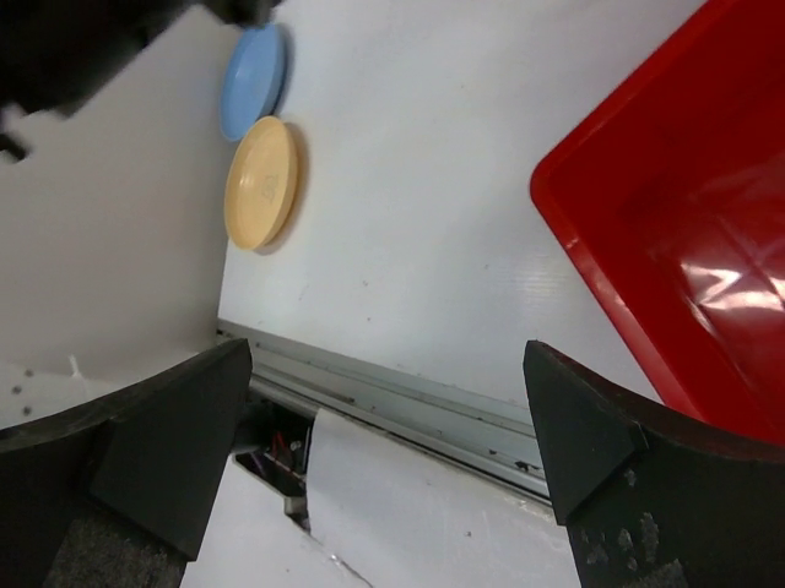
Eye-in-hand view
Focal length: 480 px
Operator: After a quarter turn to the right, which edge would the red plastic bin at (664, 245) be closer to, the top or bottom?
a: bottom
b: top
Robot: a
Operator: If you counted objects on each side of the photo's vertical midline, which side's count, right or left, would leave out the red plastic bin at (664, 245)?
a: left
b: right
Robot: a
